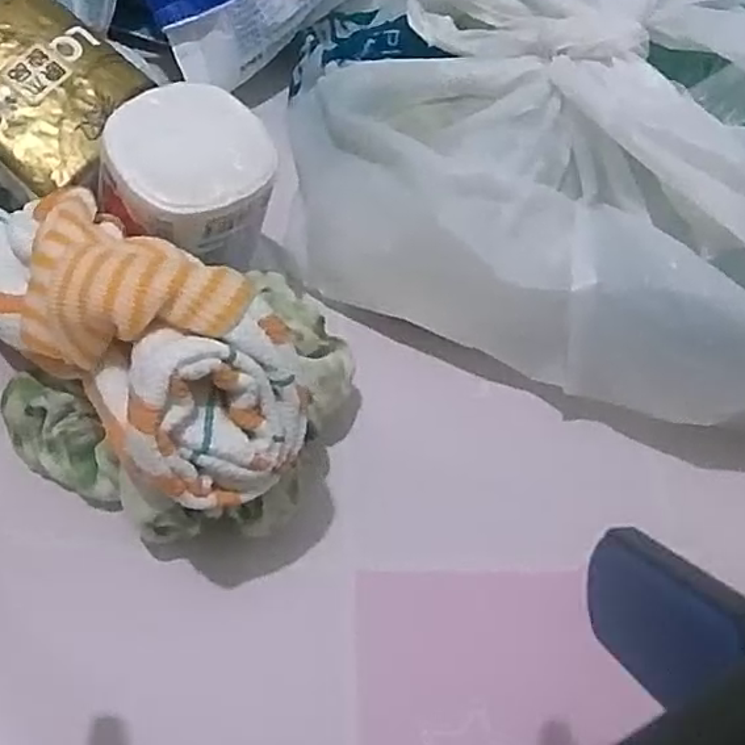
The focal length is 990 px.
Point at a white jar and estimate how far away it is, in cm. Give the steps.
Position in the image: (192, 176)
Edges: (102, 130), (270, 196)
Apparent span = √((270 - 102)² + (196 - 130)²) = 180 px
Real span ≈ 5.1 cm
Depth = focal length · real span / apparent span = 990 · 5.1 / 180 = 28.1 cm
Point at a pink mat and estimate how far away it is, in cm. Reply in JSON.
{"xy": [396, 662], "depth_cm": 24.5}
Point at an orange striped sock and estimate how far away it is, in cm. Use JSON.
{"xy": [120, 288], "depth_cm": 22.7}
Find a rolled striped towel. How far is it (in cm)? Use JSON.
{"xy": [225, 413], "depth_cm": 22.0}
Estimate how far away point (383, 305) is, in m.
0.305
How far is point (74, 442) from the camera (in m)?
0.260
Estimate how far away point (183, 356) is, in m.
0.213
